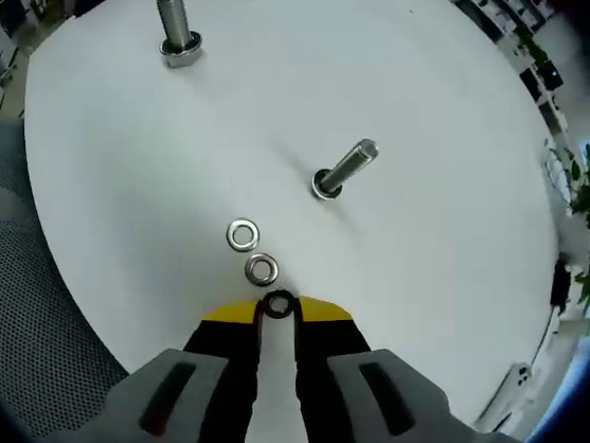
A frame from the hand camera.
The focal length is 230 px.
> The shiny steel washer near (240, 223) — how wide is it in reality (inches)?
0.7 inches
